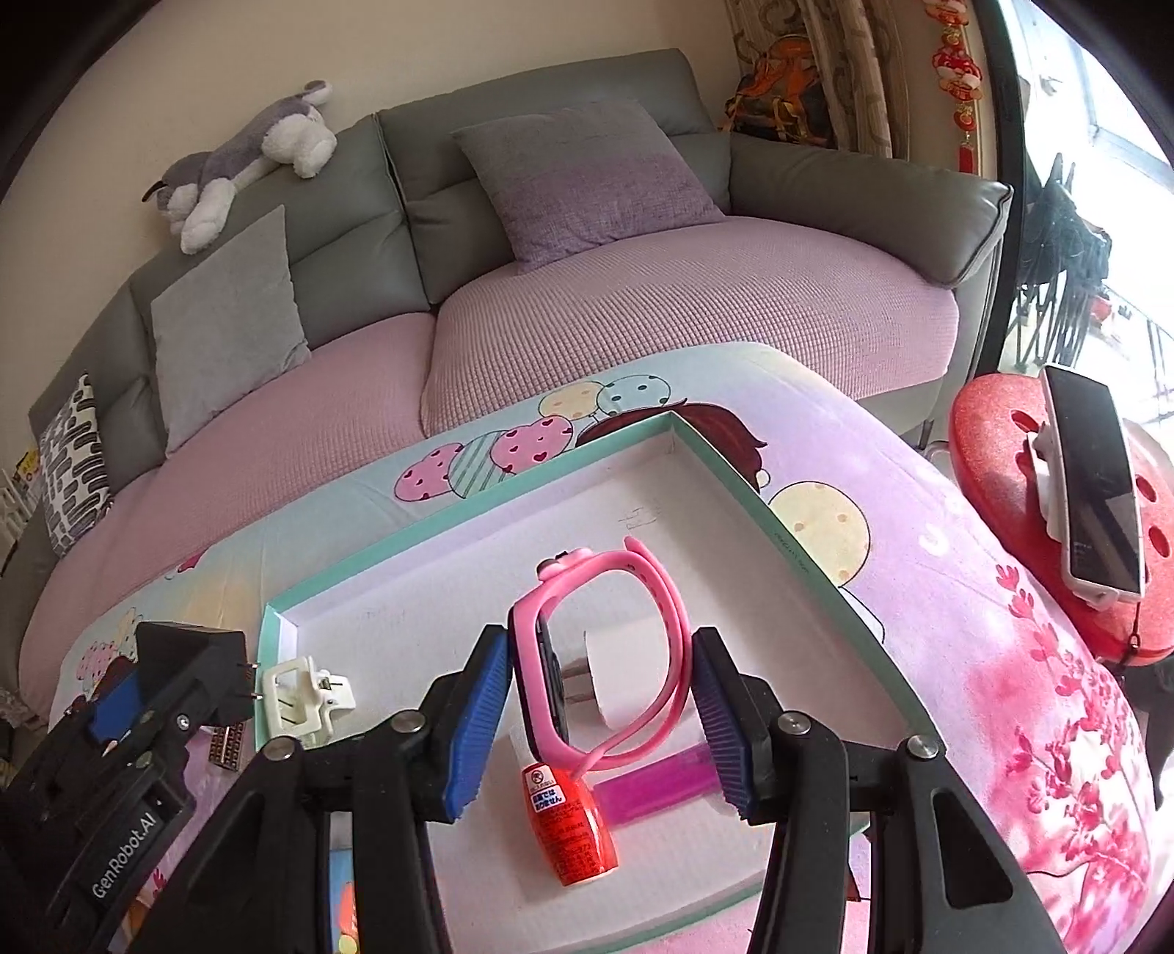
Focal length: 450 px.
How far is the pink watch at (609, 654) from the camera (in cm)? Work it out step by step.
Physical size ≈ 4.6 cm
Opposite edges: (517, 676), (691, 636)
Size in pixels = √((691 − 517)² + (676 − 636)²) = 179 px
Depth = focal length × physical size / size in pixels = 450 × 4.6 / 179 = 11.6 cm
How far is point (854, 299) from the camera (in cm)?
46.0
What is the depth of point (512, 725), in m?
0.189
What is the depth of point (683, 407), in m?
0.309
